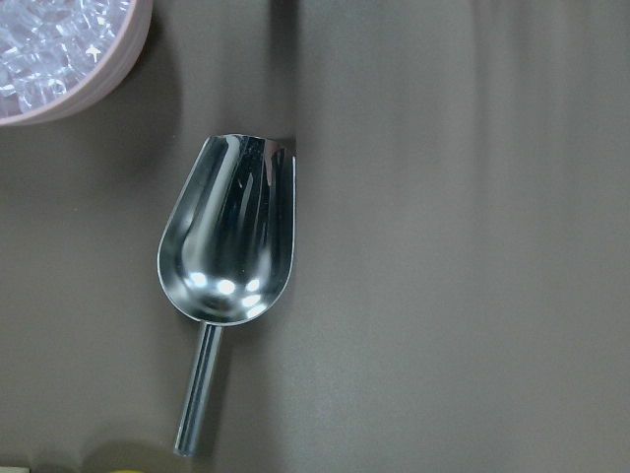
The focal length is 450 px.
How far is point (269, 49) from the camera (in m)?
0.36
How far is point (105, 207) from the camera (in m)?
0.37
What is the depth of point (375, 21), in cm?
35.9
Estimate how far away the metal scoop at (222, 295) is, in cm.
32.7
